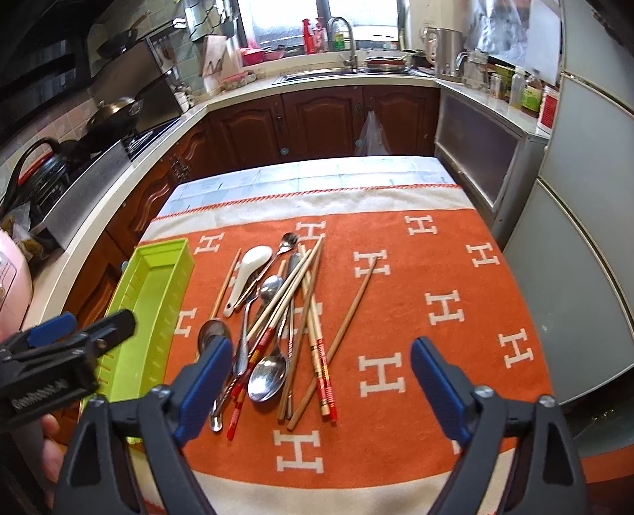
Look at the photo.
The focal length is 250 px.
Q1. Distance from camera to the spot at (518,308): does it exceed 20 centimetres? True or false?
A1. true

Q2. The spot at (184,290) — depth? (in centimeters)
A2. 33.6

Q3. Tell me how far into the scene the spot at (125,197) sits, measured from the camera. (in centimeters)
A3. 48.8

Q4. Give me the depth of the spot at (435,95). (in centimeters)
A4. 91.8

Q5. Out of the spot at (391,297) and the spot at (434,198), which is closer in?
A5. spot at (391,297)

Q6. How far away from the viewer does the spot at (262,375) sit? (in centimeters)
A6. 23.1

